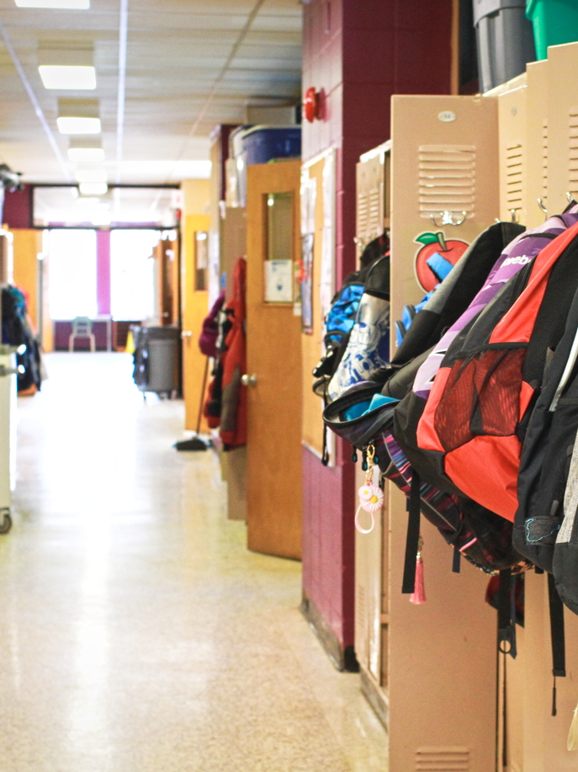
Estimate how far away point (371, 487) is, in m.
2.756
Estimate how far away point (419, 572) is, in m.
2.688
